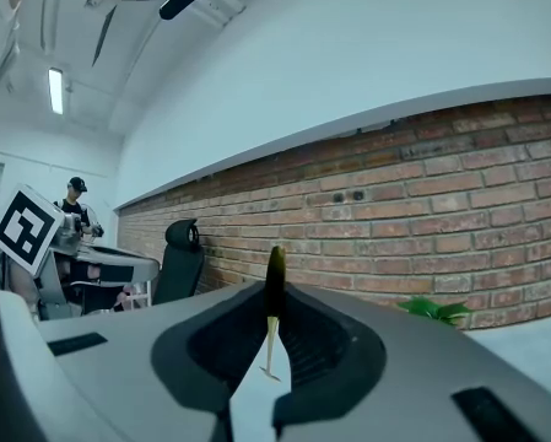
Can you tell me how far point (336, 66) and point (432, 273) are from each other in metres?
0.734

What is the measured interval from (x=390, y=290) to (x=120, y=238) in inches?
152.78

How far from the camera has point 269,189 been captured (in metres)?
0.825

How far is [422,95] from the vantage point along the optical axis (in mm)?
345

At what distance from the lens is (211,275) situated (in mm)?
1054

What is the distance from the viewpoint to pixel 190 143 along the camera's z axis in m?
1.041

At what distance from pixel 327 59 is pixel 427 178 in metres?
0.542

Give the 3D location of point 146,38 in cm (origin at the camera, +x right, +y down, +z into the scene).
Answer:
(-141.0, -186.1, 115.8)

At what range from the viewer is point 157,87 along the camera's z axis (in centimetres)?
192.4

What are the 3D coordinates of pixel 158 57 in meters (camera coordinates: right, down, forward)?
(-1.392, -1.841, 1.441)

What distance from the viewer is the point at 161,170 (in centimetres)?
131.5

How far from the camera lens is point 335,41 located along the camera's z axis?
48.1cm

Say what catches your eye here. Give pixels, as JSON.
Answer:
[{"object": "spoon", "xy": [275, 274]}]

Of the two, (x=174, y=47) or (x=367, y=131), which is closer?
(x=367, y=131)

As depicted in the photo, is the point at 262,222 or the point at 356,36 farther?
the point at 262,222

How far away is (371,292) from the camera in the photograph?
0.556 meters

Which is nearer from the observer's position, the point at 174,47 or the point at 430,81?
the point at 430,81

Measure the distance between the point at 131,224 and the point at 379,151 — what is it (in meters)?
3.018
